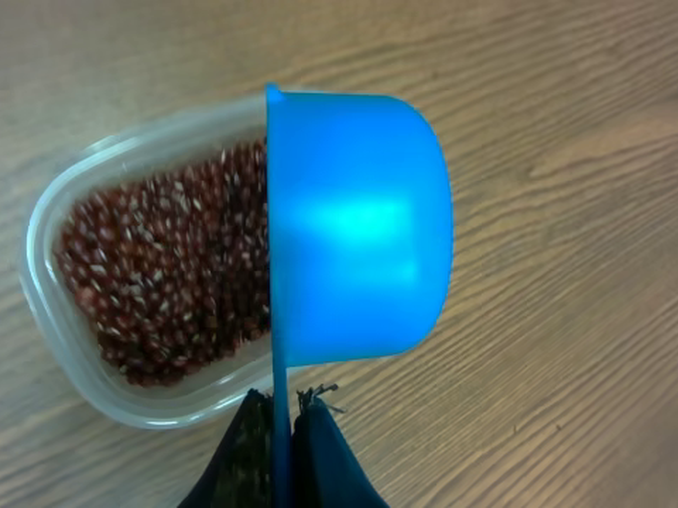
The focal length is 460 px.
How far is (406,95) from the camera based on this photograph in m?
0.316

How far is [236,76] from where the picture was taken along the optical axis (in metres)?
0.264

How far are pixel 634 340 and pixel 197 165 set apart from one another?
15.21 inches

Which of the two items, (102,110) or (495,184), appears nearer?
(102,110)

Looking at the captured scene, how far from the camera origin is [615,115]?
41.0 cm

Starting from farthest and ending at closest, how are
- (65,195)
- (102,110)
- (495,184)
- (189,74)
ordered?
(495,184) > (189,74) > (102,110) > (65,195)

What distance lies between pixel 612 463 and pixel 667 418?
0.248 feet

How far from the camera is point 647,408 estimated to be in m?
0.409

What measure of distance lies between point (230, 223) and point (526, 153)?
24.5 cm

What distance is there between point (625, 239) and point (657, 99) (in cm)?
13.8

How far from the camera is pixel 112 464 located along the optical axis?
0.225 meters

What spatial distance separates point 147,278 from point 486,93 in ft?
0.912

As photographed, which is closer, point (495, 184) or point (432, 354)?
point (432, 354)

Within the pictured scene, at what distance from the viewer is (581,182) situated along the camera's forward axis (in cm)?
38.6

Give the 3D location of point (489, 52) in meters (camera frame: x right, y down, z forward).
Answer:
(0.111, -0.151, 0.352)

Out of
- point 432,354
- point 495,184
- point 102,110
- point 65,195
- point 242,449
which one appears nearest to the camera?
point 242,449

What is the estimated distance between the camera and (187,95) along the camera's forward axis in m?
0.251

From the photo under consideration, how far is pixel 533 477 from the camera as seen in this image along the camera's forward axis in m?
0.350

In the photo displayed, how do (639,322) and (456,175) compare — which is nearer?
(456,175)

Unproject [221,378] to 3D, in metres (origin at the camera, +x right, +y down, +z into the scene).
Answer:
(-0.051, 0.054, 0.194)

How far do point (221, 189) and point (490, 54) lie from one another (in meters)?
0.245

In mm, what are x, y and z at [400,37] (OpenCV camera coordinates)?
(41, -149, 317)

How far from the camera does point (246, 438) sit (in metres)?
0.069
